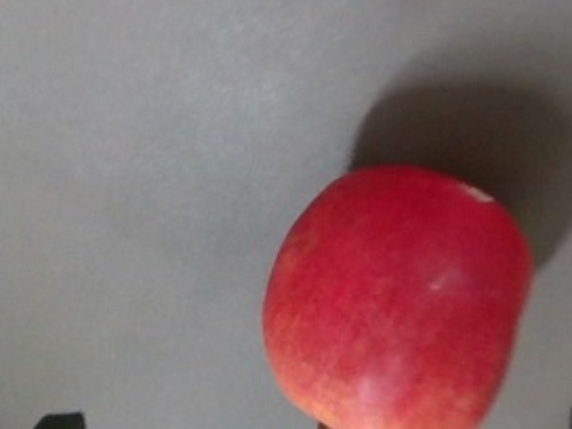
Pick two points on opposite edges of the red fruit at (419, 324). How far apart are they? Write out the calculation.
Actual span ~ 6.5 cm
Endpoints: (270, 283), (511, 350)
Span in pixels = sqrt((511 - 270)**2 + (350 - 283)**2) = 250 px
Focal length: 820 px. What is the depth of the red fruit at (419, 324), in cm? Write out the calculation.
Distance from the camera = focal length * actual span / span in pixels = 820 * 6.5 / 250 = 21.3 cm
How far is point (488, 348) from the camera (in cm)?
20.6
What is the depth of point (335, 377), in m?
0.203
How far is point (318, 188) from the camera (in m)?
0.259
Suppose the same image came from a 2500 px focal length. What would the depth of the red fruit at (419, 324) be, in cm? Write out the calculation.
Distance from the camera = focal length * actual span / span in pixels = 2500 * 6.5 / 250 = 65.0 cm
